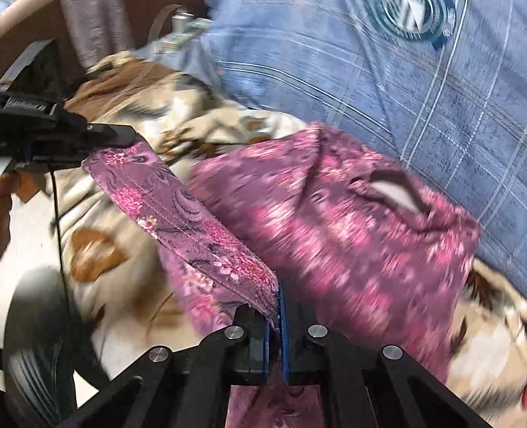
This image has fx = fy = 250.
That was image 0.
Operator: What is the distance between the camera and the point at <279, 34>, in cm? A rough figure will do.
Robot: approximately 38 cm
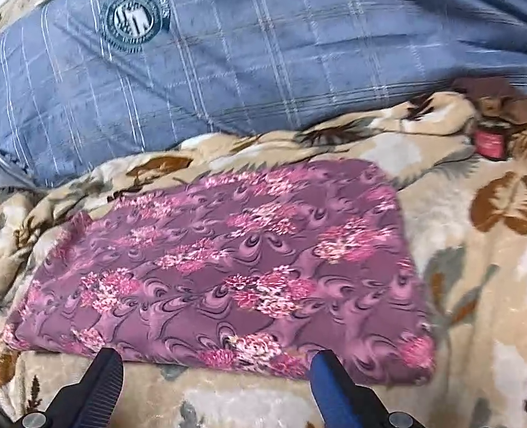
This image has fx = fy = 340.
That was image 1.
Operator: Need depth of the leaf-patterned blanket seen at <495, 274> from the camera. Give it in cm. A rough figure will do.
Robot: approximately 26 cm
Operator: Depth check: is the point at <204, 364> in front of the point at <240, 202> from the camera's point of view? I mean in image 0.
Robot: yes
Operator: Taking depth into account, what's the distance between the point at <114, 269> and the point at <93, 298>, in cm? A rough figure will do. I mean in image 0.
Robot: approximately 6 cm
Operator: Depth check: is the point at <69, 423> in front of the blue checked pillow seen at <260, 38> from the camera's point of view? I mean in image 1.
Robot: yes
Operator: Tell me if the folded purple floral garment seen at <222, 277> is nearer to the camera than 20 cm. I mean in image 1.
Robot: no
